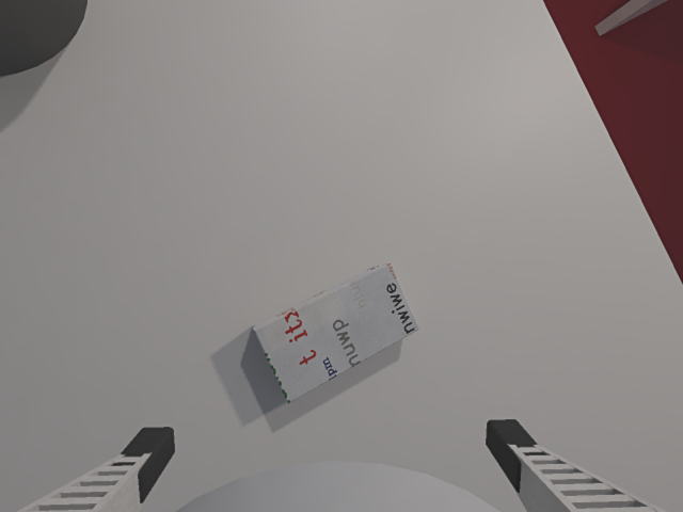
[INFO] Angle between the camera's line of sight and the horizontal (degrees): 74
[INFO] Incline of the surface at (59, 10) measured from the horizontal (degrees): 90
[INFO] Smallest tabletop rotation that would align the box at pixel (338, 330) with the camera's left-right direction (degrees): 25
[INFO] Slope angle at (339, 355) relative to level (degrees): 0
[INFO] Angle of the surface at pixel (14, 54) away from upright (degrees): 0
